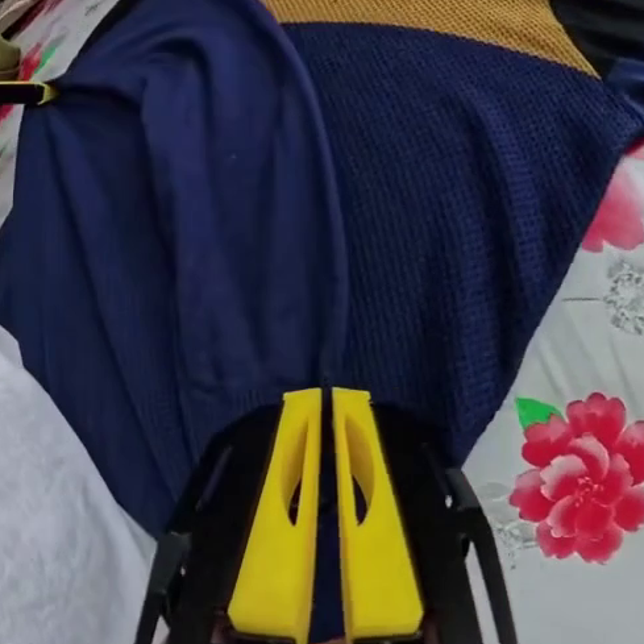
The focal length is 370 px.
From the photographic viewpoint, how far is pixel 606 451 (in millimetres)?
166

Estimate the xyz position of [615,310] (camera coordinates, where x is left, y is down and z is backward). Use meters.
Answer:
(-0.169, -0.016, -0.178)

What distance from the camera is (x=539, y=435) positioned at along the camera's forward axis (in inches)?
7.12

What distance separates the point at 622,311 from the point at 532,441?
0.308 ft

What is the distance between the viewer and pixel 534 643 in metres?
0.150

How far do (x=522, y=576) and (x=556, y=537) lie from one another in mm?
31

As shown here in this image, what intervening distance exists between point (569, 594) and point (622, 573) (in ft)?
0.122

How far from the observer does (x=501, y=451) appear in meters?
0.186

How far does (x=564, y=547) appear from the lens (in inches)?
6.38

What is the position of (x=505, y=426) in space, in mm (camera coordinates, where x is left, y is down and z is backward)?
(-104, 54, -188)

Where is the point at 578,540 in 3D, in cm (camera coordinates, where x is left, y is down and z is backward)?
(-15.4, 11.8, -16.0)

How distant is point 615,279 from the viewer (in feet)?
0.590

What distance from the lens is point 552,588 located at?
0.517 feet

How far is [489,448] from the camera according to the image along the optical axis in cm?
18.8

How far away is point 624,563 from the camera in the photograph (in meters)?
0.146
